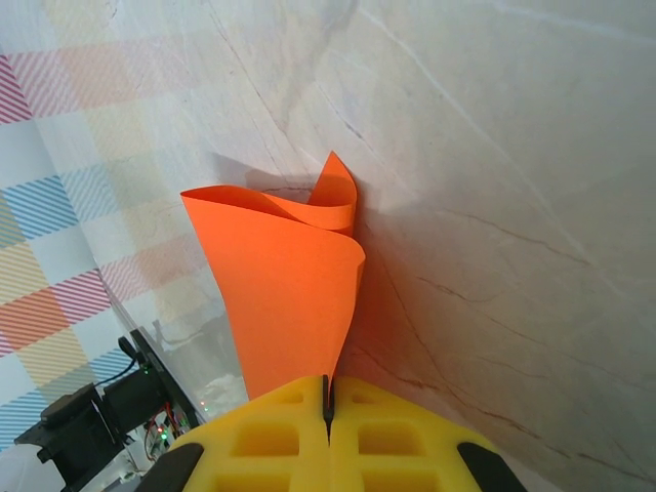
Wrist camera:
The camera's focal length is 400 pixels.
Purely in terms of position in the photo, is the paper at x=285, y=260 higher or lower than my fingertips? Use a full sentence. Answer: The paper at x=285, y=260 is higher in the photo.
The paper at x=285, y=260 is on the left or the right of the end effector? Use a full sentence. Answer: Horizontally, the paper at x=285, y=260 is offset from the gripper to the left.
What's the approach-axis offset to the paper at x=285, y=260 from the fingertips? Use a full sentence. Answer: The approach-axis offset between the TCP and the paper at x=285, y=260 is 3.2 cm.
